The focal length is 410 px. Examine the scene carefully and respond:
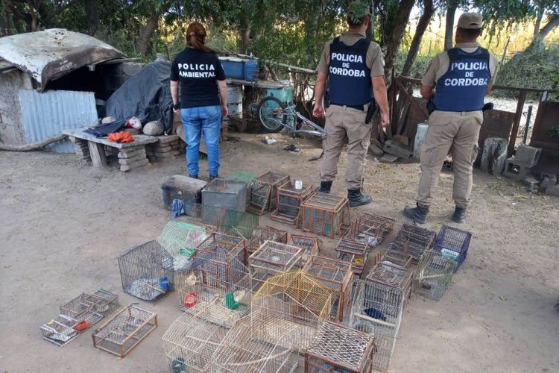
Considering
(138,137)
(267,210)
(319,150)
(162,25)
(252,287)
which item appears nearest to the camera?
(252,287)

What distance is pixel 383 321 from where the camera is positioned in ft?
10.7

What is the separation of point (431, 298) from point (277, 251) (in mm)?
1524

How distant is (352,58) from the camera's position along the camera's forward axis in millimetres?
4887

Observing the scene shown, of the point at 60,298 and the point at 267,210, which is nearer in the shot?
the point at 60,298

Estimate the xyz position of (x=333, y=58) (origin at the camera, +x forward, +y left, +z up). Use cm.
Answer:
(505, -66, 157)

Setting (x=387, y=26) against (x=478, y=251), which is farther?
(x=387, y=26)

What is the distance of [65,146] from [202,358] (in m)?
6.71

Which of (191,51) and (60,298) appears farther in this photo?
(191,51)

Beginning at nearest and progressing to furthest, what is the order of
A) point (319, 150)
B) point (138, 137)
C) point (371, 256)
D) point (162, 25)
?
point (371, 256) < point (138, 137) < point (319, 150) < point (162, 25)

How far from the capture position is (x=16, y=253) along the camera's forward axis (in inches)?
180

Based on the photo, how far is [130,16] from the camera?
14.3 meters

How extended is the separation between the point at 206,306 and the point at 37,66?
6.41 m

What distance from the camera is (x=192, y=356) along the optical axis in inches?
118

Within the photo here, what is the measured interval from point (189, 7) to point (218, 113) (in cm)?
181

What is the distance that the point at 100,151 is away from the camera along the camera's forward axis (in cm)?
699

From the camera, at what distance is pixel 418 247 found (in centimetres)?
451

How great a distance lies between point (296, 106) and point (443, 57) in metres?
5.29

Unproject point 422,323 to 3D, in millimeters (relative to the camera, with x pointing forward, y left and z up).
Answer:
(3582, -1248, -1190)

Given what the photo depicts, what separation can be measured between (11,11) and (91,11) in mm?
2247

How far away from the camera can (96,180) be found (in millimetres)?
6637

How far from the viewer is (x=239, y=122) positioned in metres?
9.47

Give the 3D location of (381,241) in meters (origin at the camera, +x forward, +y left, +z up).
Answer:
(4.83, -1.20, -0.64)
